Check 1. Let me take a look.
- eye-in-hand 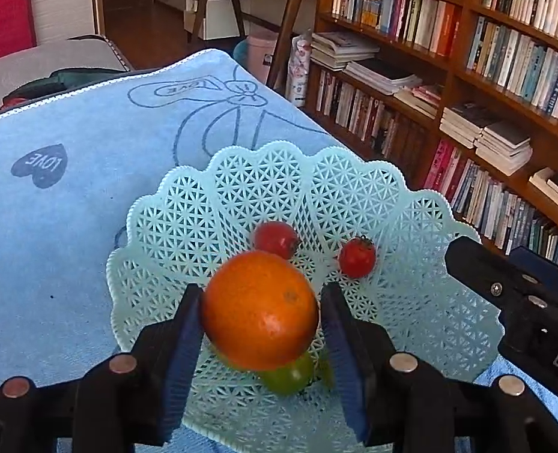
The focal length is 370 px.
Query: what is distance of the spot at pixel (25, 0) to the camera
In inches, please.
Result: 74.0 inches
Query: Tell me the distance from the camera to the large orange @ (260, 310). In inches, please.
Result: 3.9 inches
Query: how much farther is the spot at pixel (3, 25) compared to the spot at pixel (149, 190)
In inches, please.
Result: 62.1 inches
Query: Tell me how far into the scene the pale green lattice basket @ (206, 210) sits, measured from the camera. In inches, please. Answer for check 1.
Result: 9.6 inches
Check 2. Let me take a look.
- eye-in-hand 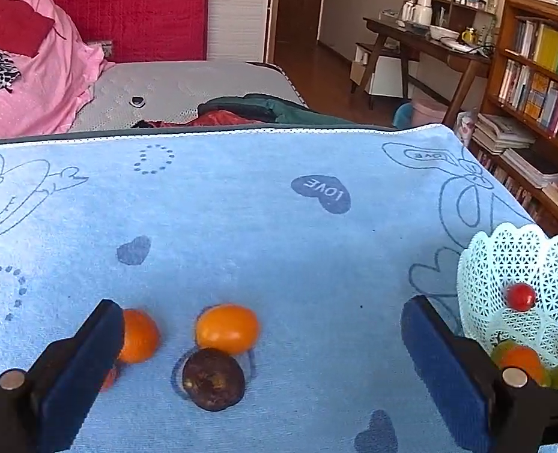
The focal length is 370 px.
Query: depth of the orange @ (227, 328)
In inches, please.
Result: 9.3 inches
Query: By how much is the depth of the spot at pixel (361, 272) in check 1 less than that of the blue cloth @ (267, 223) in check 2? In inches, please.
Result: 4.9 inches
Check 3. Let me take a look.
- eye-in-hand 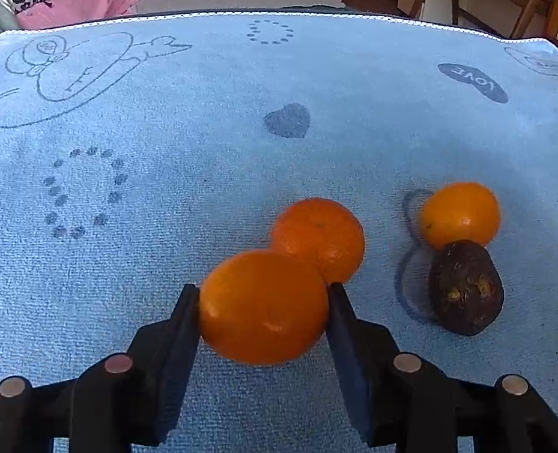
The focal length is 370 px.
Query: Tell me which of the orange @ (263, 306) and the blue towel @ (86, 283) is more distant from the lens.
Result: the blue towel
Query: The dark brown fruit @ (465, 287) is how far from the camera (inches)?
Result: 5.3 inches
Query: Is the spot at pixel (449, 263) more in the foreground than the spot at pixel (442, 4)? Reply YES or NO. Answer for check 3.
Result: YES
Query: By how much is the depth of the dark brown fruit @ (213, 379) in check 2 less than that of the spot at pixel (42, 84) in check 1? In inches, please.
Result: 21.1 inches
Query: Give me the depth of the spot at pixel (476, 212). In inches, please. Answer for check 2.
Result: 16.1 inches
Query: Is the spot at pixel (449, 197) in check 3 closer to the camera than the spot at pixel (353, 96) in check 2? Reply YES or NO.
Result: YES
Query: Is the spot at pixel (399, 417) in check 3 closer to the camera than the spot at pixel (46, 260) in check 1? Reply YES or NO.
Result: YES
